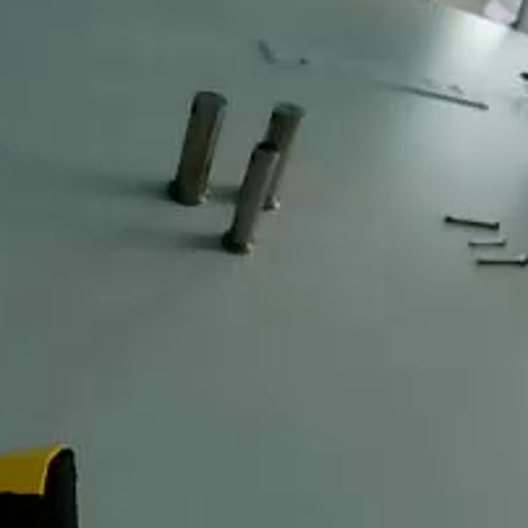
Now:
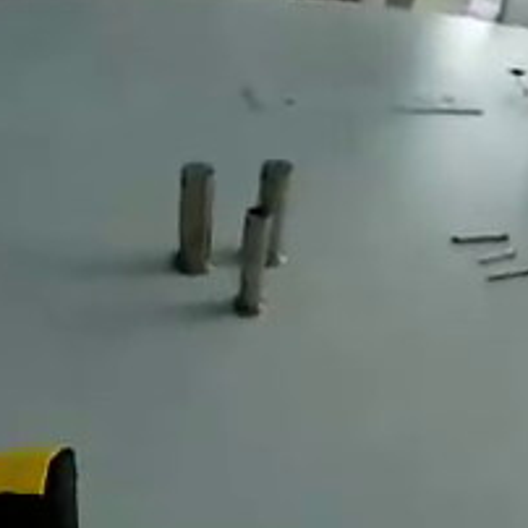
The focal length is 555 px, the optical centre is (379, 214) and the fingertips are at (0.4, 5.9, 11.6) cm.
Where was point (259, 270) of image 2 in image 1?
[254, 210]
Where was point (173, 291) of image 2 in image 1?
[164, 218]
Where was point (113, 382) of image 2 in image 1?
[96, 304]
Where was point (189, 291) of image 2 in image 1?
[180, 220]
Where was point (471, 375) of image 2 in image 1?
[451, 351]
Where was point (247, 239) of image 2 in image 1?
[249, 175]
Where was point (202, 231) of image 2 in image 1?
[202, 163]
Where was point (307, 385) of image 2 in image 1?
[289, 331]
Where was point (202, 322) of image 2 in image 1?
[191, 254]
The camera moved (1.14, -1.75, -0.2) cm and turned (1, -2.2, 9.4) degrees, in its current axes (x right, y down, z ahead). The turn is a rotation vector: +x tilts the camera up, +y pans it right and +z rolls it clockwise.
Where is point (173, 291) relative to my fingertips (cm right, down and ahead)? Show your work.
Match in image 1: (164, 218)
Lens distortion: large, but it mostly cancels out here
Without the rotation = (164, 218) rotated by (-1, 2.2, -9.4) degrees = (192, 260)
Shift in y = 260 - 291 = -31 px
Pixels from centre = 260 - 214 = 46 px
Depth = (focal length * move down - pixels from centre * move ahead) / shift = (555 * (-1.75) - 46 * (-0.2)) / (-31) = (-971.25 - (-9.2)) / (-31) = -962.05 / (-31) = 31.0 cm
Right of the camera: about -12.2 cm
Down from the camera: about 4.6 cm
From the fingertips = (right, down, depth) - fingertips = (-12.2, 4.6, 31.0) - (0.4, 5.9, 11.6) = (-12.6, -1.3, 19.4) cm
If I closed now, would that point be between the fingertips? no
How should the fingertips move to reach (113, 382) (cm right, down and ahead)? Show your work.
Match in image 1: (96, 304)
Lens distortion: too large to triangulate
Depth: about 23.6 cm
Right of the camera: about -12.8 cm
Down from the camera: about 8.1 cm
From the fingertips = (right, down, depth) - fingertips = (-12.8, 8.1, 23.6) - (0.4, 5.9, 11.6) = (-13.2, 2.2, 12.0) cm
If I closed now, would that point be between the fingertips? no
